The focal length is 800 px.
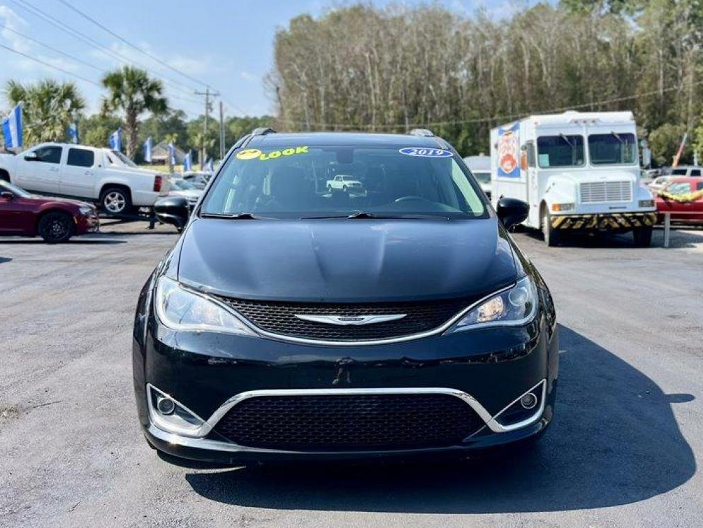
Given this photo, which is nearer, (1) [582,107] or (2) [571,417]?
(2) [571,417]

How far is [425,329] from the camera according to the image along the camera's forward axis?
334cm

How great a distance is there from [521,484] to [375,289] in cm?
116

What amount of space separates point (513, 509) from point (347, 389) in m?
0.91

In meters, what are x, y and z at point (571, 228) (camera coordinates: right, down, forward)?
(4.98, -0.81, 18.03)

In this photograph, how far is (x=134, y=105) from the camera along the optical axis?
40.3m

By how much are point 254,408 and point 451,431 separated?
0.82 metres

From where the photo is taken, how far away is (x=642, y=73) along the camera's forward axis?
208ft

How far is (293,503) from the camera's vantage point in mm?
3527

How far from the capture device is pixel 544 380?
3587 millimetres

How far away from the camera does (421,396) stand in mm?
3291

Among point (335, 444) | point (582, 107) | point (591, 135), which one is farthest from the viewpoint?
point (582, 107)

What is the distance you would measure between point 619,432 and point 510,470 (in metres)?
0.87

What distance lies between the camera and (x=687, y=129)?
6329 centimetres

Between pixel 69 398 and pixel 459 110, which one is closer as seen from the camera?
pixel 69 398

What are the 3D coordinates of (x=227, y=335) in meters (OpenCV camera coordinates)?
(-0.51, 0.29, 3.35)

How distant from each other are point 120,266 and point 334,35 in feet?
166

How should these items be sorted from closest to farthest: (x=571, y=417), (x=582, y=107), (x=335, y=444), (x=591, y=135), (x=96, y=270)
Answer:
(x=335, y=444) < (x=571, y=417) < (x=96, y=270) < (x=591, y=135) < (x=582, y=107)

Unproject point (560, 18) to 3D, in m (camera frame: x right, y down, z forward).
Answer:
(15.58, -18.31, 58.73)

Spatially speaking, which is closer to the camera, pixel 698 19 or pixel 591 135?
pixel 591 135

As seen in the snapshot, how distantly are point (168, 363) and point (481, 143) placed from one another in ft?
187

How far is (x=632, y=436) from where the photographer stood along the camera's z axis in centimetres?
433

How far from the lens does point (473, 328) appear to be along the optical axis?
3392 mm
